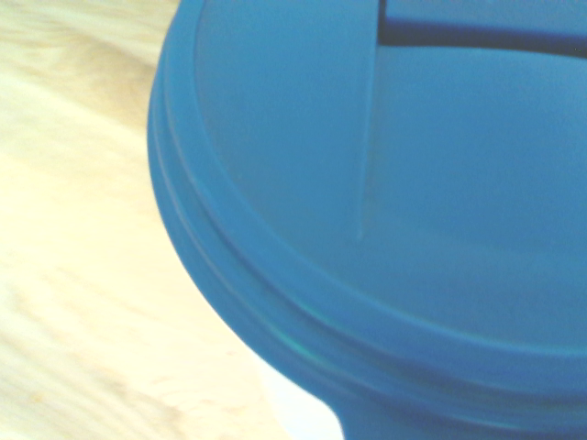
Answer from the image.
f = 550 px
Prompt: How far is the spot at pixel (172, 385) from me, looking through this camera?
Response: About 36.7 cm.

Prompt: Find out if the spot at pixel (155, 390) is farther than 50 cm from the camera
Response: No.

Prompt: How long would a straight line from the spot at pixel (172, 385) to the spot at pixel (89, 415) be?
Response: About 5.5 cm.

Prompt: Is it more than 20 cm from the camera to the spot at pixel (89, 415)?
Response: Yes.

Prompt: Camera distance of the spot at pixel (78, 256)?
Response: About 37.9 cm.

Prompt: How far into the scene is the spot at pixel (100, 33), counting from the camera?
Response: About 41.1 cm.

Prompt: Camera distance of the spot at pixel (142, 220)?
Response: About 38.8 cm.

